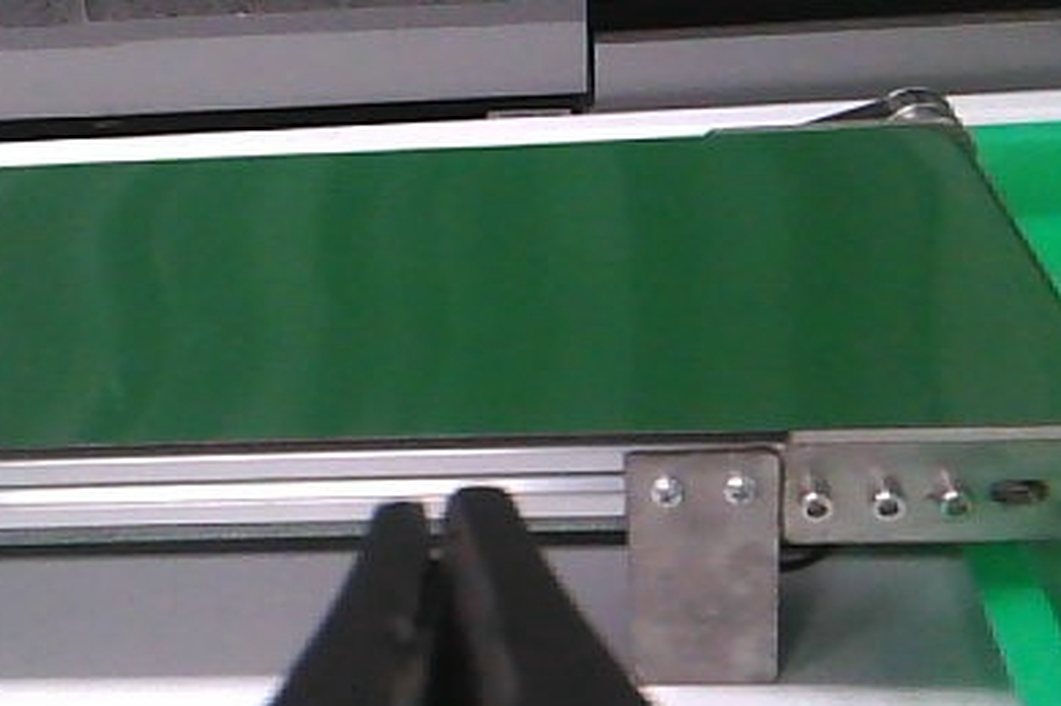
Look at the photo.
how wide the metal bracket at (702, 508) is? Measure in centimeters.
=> 3.2 cm
